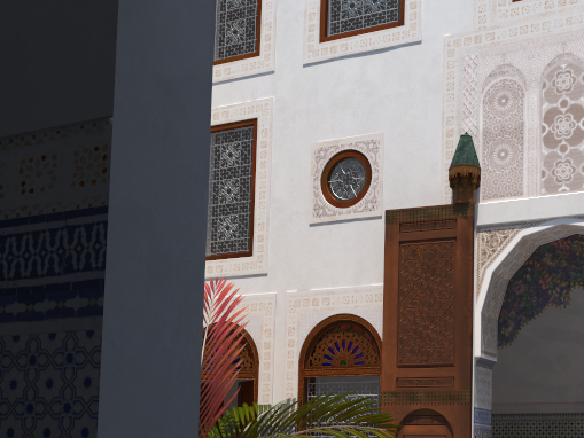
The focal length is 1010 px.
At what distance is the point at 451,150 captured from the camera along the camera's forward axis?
6.28 m

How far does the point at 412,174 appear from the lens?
6.40 metres

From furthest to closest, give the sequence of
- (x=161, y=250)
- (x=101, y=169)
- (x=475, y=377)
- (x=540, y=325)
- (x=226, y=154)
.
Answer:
(x=540, y=325) → (x=226, y=154) → (x=475, y=377) → (x=101, y=169) → (x=161, y=250)

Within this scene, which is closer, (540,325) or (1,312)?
(1,312)

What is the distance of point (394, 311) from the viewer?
20.1 ft

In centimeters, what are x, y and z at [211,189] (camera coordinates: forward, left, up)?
(745, 57, 20)

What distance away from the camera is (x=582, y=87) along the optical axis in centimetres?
589

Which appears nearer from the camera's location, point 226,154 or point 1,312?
point 1,312

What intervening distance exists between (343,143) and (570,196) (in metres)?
1.64

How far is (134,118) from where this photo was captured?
106 cm

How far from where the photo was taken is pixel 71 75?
129 centimetres

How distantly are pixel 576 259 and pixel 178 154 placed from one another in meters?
5.17

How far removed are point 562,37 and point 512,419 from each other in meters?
3.35

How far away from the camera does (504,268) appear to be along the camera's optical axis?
599cm

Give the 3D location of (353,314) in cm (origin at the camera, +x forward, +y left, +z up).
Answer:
(640, -39, -61)

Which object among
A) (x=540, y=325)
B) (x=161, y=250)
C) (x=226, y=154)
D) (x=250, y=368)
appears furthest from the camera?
(x=540, y=325)

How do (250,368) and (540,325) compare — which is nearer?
(250,368)

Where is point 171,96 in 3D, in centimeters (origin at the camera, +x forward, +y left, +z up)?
(111, 12, 12)

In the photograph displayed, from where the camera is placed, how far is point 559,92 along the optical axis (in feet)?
19.6

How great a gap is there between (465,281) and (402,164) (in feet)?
3.08

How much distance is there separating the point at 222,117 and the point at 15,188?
609cm

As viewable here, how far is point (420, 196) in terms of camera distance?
20.8 feet

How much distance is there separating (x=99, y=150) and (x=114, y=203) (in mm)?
248
